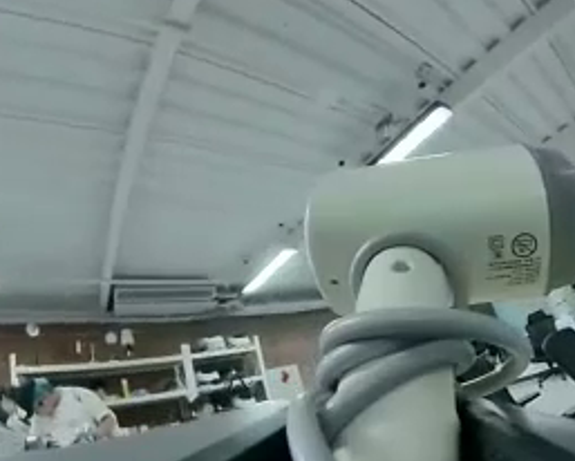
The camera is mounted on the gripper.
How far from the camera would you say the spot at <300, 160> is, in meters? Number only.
2.94

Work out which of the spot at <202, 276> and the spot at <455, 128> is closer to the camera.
spot at <455, 128>

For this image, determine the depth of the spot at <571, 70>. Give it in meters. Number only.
2.16

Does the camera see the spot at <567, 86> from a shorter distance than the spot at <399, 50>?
no

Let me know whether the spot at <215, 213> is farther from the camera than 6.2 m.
no

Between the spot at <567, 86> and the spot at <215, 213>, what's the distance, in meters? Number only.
3.65

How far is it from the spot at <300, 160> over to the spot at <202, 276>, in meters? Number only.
2.47

